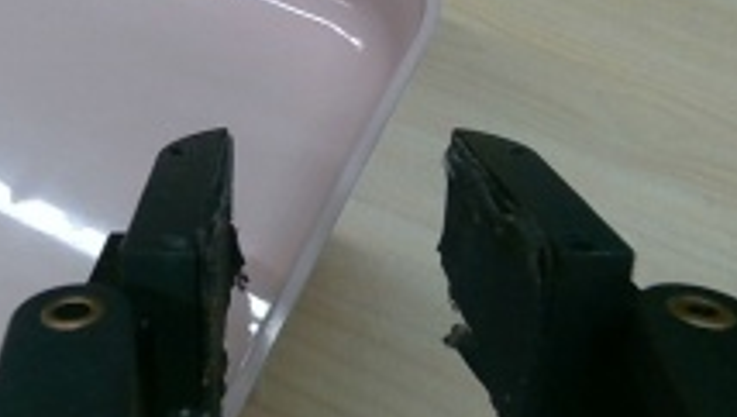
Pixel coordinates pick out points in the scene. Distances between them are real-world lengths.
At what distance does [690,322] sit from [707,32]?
0.21 m

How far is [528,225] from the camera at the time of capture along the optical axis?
0.273ft

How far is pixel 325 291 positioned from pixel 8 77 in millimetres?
111

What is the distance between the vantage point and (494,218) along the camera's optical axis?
9.0 cm

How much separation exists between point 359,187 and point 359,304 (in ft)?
0.12

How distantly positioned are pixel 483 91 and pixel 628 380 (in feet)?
0.57

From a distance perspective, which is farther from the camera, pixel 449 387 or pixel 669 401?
pixel 449 387

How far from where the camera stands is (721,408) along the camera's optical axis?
2.49 inches

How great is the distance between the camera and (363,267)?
22.3 cm

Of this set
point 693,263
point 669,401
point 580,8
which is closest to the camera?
point 669,401

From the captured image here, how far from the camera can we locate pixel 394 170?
23.2cm

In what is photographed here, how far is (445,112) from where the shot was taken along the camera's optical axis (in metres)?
0.24

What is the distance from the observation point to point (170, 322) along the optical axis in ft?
0.25

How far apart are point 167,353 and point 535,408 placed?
0.127 ft

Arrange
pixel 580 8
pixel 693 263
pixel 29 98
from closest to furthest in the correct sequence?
pixel 29 98 → pixel 693 263 → pixel 580 8

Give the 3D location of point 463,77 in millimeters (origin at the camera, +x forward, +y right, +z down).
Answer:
(244, 30, -42)

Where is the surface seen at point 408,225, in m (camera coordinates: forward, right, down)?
(0.227, 0.011, 0.005)

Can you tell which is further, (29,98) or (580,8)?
(580,8)

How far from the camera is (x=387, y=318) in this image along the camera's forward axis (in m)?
0.22

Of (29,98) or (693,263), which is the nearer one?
(29,98)

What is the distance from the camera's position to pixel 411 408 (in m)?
0.21

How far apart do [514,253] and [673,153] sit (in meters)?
0.17

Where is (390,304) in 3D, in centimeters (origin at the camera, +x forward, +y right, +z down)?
(22.0, 0.6, 2.7)
